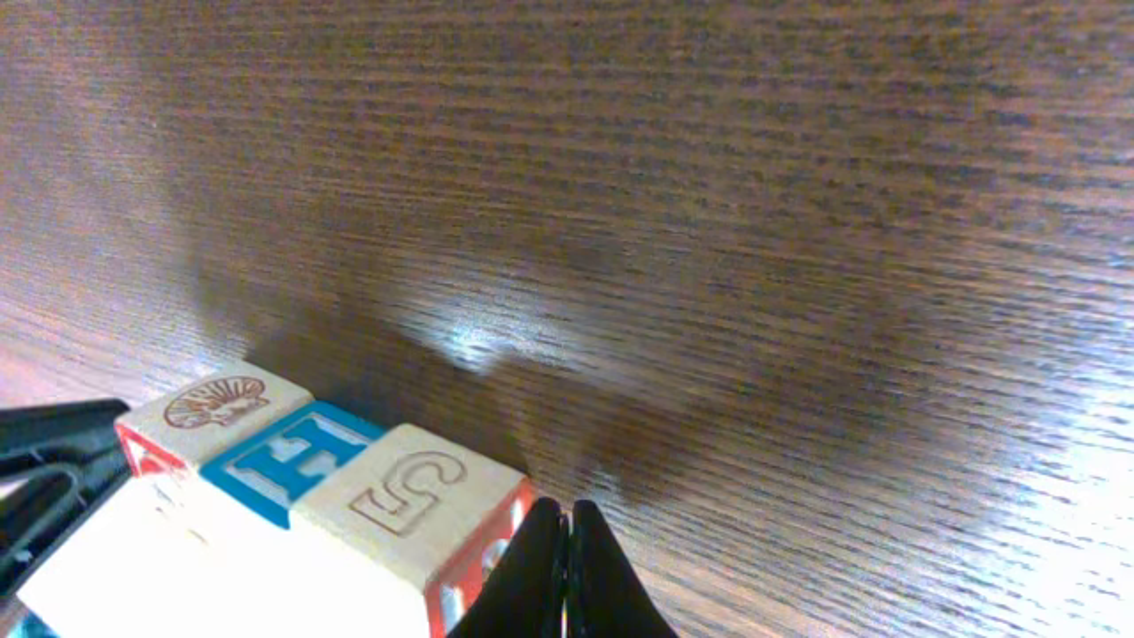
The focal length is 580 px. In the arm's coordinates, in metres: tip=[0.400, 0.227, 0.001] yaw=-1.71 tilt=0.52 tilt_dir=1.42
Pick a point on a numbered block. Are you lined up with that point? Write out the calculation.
Numbered block: at (408, 521)
Spot straight below the gripper: (586, 495)
Error right in the image ≈ -0.021 m
Error up in the image ≈ 0.001 m
Image right, in the arm's axes = (cos(yaw), sin(yaw)) = (cos(-1.71), sin(-1.71)) = (-0.139, -0.990)
Image up, in the arm's axes = (-sin(yaw), cos(yaw)) = (0.990, -0.139)
Move = error right * image right + error up * image up = -0.021 * (-0.139, -0.990) + 0.001 * (0.990, -0.139) = (0.004, 0.021) m
New position = tip + move = (0.400, 0.227) + (0.004, 0.021) = (0.404, 0.248) m
Length of the move = sqrt(0.004^2 + 0.021^2) = 0.021 m
Lined up (within 0.02 m)? 0.021 >= 0.02, so no
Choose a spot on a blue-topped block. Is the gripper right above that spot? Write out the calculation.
Blue-topped block: at (277, 463)
Spot straight below the gripper: (586, 495)
Error right in the image ≈ -0.058 m
Error up in the image ≈ -0.002 m
Image right, in the arm's axes = (cos(yaw), sin(yaw)) = (cos(-1.71), sin(-1.71)) = (-0.139, -0.990)
Image up, in the arm's axes = (-sin(yaw), cos(yaw)) = (0.990, -0.139)
Move = error right * image right + error up * image up = -0.058 * (-0.139, -0.990) + (-0.002) * (0.990, -0.139) = (0.006, 0.058) m
New position = tip + move = (0.400, 0.227) + (0.006, 0.058) = (0.406, 0.285) m
Length of the move = sqrt(0.006^2 + 0.058^2) = 0.058 m
Lined up (within 0.02 m)? 0.058 >= 0.02, so no
